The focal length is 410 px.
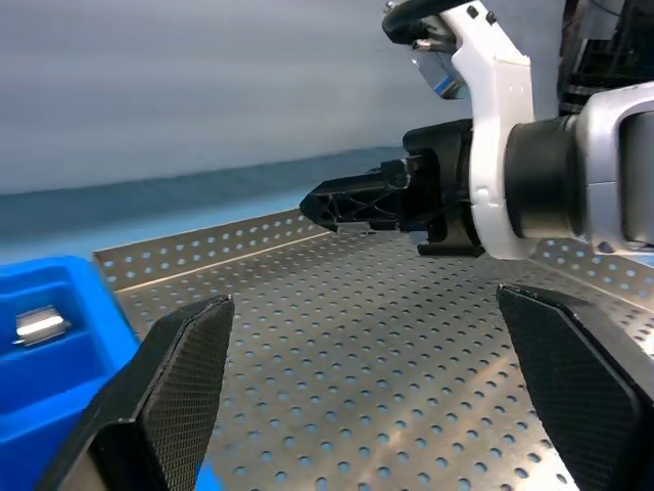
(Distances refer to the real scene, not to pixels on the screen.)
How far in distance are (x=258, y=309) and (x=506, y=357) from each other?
201 mm

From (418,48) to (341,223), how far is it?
8.6 cm

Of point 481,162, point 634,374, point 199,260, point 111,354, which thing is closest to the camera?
point 634,374

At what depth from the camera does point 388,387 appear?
0.275 metres

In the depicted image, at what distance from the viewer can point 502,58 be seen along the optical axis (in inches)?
5.81

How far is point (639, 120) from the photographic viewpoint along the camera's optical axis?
0.114 meters

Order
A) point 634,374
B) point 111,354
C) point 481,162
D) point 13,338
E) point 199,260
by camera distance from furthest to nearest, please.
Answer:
point 199,260, point 13,338, point 111,354, point 481,162, point 634,374

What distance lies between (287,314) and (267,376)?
0.069 metres

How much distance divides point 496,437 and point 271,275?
0.749 feet

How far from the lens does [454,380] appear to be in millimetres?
285

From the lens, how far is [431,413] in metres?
0.258

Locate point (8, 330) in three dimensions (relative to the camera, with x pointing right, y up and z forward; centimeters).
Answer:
(-19.9, -5.2, 24.8)

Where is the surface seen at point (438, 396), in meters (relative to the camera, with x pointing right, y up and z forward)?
(0.075, -0.100, 0.271)

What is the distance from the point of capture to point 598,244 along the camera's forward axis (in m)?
0.130

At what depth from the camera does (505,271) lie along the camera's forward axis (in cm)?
42.8

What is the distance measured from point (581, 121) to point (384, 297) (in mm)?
256

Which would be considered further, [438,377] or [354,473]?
[438,377]

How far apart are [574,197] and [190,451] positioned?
0.133 metres

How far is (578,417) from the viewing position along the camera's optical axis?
0.072 meters

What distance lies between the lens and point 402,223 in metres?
0.179

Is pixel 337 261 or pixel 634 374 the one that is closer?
pixel 634 374

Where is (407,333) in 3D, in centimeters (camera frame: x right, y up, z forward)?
(6.4, -6.9, 32.5)

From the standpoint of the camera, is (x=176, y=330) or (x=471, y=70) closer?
(x=176, y=330)
